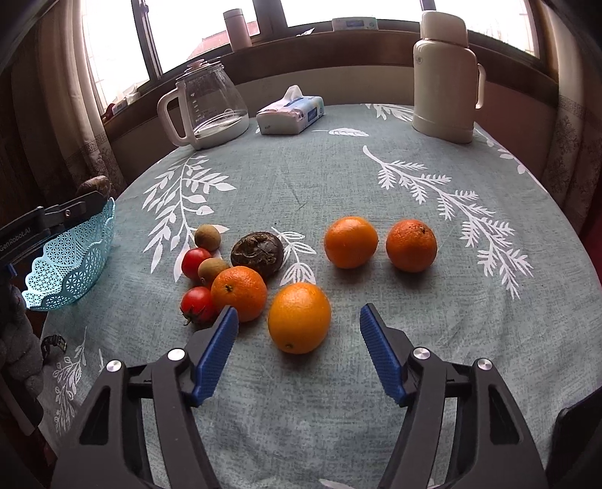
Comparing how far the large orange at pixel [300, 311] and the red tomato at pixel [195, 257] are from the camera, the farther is the red tomato.
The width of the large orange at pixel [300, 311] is 3.5 cm.
